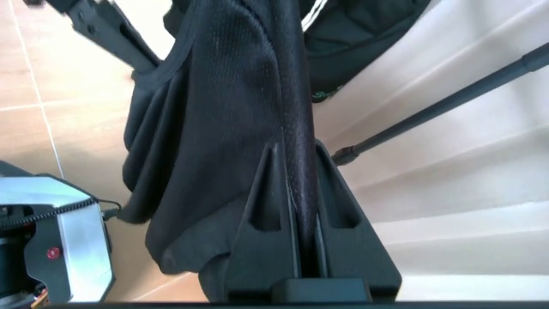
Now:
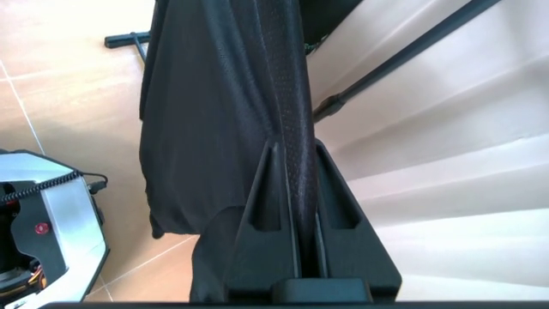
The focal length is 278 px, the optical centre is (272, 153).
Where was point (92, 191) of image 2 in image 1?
[105, 218]
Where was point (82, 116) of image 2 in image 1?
[103, 143]
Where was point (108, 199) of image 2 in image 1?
[119, 228]
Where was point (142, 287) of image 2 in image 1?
out of view
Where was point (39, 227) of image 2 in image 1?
[51, 252]
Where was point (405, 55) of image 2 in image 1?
[418, 119]
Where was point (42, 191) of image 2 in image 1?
[58, 216]
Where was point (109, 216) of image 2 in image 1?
[118, 245]
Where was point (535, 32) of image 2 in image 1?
[542, 102]
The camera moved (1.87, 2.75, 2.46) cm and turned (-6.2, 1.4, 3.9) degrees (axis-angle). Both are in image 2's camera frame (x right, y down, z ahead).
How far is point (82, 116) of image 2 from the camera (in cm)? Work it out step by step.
In image 1: (103, 143)
Lens distortion: small
Corrected for the turn = (103, 143) rotated by (6.2, -1.4, -3.9) degrees = (91, 124)
Disparity in x = 91 − 82 = 9 px, too small to triangulate
Estimated depth ≈ 100.1 cm
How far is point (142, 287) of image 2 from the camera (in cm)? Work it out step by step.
In image 1: out of view, so can't triangulate
Estimated depth ≈ 98.5 cm
